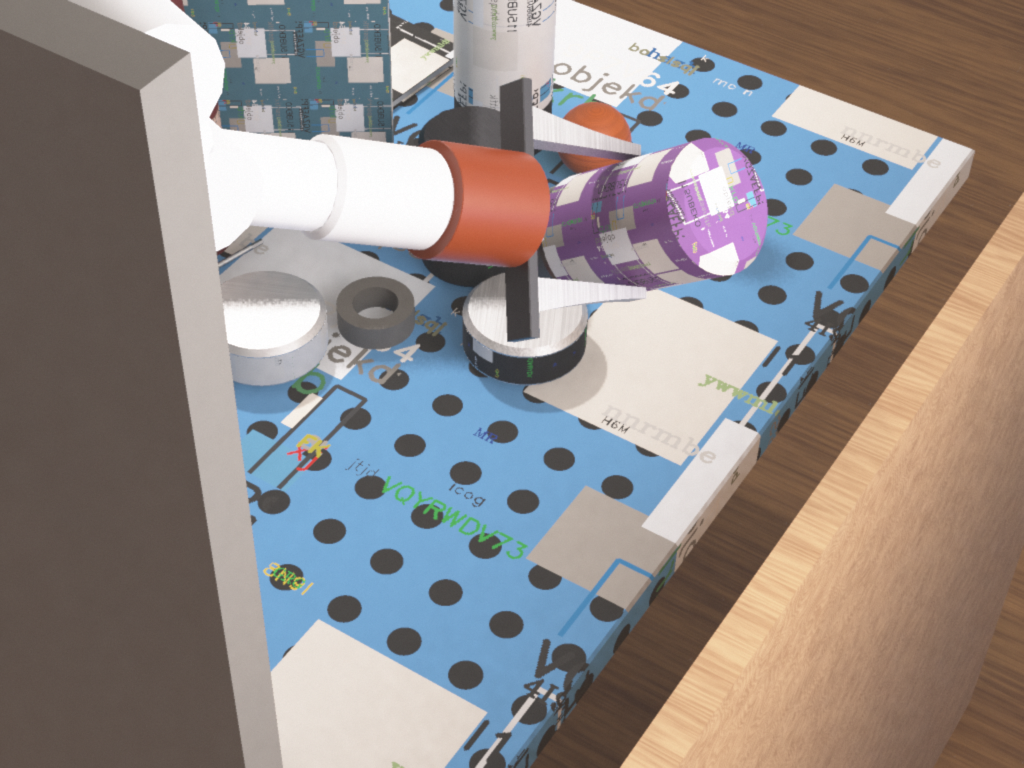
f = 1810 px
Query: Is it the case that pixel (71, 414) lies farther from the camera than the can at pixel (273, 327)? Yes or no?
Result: No.
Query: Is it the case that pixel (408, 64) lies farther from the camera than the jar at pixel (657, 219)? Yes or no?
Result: Yes.
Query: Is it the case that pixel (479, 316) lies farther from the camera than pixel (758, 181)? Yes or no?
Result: Yes.
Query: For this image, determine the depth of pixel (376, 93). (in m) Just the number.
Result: 1.29
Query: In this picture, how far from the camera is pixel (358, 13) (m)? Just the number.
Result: 1.24
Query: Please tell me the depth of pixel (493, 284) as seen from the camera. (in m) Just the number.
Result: 1.24
